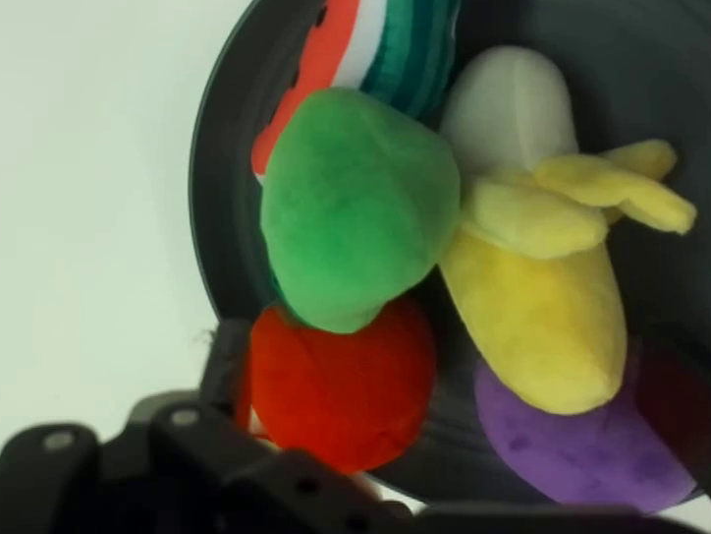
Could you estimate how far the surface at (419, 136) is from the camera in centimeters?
21.7 cm.
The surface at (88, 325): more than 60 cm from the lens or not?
No.
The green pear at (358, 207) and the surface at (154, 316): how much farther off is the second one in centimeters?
19.1 cm.
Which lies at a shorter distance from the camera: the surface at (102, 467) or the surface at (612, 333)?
The surface at (102, 467).
